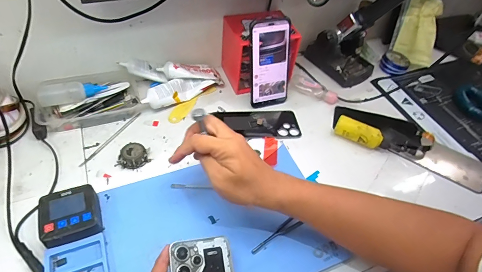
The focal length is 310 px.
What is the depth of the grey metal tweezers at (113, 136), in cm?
54.3
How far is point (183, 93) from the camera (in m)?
0.58
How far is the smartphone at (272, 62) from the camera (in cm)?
58.4
